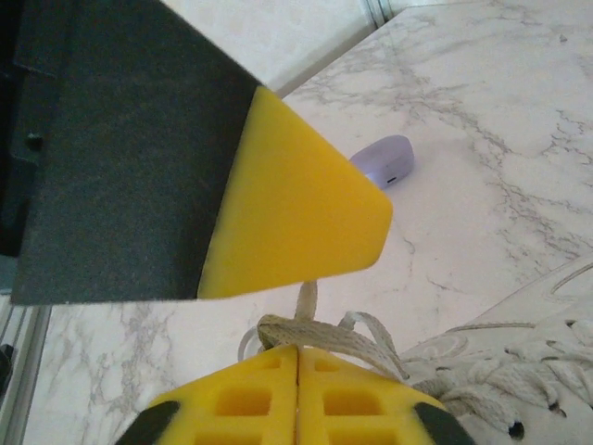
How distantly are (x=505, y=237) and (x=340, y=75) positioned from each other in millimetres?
399

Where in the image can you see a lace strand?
(306, 298)

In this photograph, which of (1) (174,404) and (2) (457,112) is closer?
(1) (174,404)

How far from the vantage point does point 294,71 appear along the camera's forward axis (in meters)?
0.665

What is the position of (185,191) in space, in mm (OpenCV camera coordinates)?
(-17, -5, 55)

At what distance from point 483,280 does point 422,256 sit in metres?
0.043

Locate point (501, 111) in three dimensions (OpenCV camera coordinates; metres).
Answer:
(0.179, -0.099, 0.315)

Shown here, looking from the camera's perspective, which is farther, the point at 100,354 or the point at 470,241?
the point at 100,354

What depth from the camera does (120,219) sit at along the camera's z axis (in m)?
0.055

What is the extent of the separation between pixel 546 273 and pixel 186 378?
0.824 feet

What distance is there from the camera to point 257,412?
7.1cm

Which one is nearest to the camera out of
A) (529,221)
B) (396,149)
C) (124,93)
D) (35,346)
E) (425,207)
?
(124,93)

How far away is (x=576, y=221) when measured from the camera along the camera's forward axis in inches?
8.46

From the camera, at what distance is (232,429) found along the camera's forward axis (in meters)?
0.059

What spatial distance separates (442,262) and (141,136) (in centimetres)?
22.4

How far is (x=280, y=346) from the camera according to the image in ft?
0.293

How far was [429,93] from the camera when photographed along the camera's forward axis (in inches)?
15.45

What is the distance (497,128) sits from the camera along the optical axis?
0.995ft
